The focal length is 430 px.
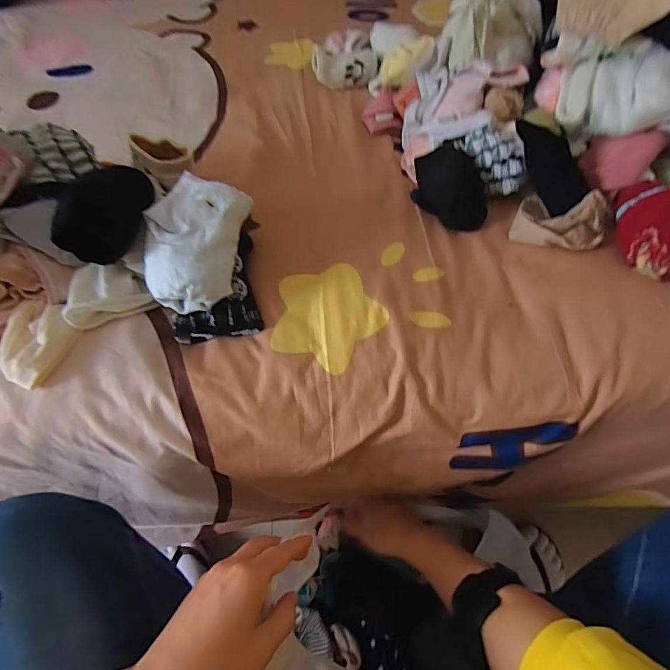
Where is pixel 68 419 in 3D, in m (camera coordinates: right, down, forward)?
(-0.217, 0.069, 0.350)

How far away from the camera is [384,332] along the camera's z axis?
0.388 m

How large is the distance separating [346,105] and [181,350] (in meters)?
0.460

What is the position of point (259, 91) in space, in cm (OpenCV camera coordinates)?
(-11.4, -36.9, 64.8)

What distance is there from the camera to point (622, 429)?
415 millimetres

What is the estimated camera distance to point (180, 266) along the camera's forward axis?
353mm

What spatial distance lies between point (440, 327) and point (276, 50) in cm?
63.5

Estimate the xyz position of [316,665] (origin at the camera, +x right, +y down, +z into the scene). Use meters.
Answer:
(-0.019, 0.332, 0.432)

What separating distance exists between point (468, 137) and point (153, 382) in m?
0.418

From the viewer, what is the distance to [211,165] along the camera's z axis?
51.5 centimetres

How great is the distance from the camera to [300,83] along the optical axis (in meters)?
0.669

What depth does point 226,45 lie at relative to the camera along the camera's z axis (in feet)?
2.445

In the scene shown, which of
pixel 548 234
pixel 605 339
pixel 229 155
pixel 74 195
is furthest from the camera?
pixel 229 155

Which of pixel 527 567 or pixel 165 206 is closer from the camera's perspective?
pixel 165 206

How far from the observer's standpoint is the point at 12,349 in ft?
1.139

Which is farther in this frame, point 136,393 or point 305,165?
point 305,165

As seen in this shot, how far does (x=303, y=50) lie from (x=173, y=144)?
17.81 inches

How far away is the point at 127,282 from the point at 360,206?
0.845ft

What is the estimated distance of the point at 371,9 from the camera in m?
0.850

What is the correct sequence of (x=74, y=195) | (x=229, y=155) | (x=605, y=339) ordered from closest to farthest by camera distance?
(x=74, y=195) < (x=605, y=339) < (x=229, y=155)

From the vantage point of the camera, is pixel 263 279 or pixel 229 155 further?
pixel 229 155

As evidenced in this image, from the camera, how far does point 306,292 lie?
41.3 cm

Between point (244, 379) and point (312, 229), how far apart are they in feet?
0.617
